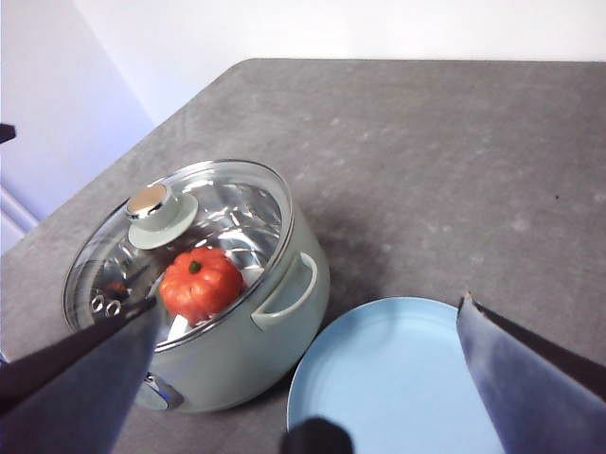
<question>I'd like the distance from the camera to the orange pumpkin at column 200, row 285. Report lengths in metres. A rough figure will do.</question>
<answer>0.41 meters</answer>
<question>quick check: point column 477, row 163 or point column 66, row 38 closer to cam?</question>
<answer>point column 477, row 163</answer>
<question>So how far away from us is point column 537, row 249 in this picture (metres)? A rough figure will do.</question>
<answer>0.44 meters</answer>
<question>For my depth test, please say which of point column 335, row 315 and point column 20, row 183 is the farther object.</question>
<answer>point column 20, row 183</answer>
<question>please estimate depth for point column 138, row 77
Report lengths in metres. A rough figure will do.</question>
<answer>1.47 meters</answer>
